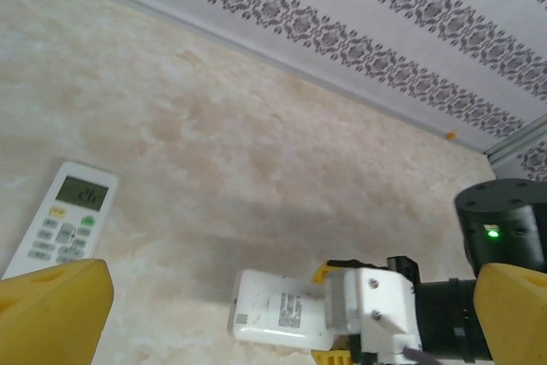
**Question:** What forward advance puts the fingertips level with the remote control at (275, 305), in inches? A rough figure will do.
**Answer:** Approx. 6 in.

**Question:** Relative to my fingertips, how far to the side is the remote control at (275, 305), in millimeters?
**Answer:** Roughly 14 mm to the left for the remote control at (275, 305).

